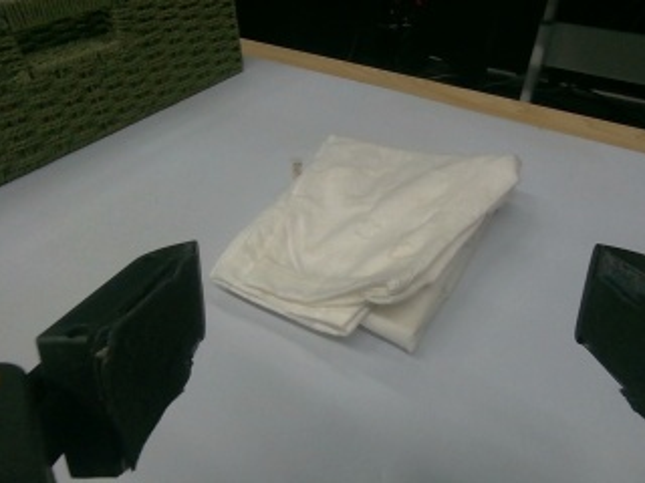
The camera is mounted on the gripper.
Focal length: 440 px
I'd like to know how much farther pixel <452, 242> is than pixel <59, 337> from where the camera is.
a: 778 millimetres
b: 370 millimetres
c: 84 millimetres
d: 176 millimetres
d
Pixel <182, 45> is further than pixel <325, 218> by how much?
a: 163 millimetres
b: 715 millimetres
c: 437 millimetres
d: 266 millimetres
a
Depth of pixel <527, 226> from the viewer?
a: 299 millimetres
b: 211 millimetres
a
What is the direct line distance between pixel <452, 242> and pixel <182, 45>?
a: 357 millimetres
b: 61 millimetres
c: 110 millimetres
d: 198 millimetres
a
